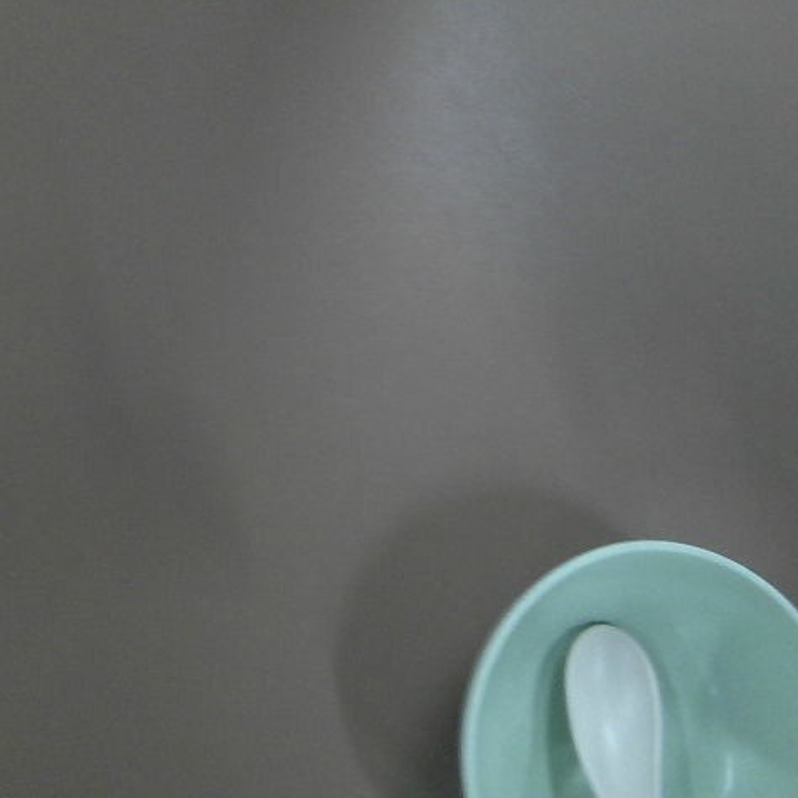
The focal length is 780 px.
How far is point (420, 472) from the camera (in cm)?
30.7
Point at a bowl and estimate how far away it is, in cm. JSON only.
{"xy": [760, 721], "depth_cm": 28.0}
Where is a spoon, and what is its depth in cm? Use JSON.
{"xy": [610, 679], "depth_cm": 29.4}
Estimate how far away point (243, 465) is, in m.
0.29
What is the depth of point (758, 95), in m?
0.38
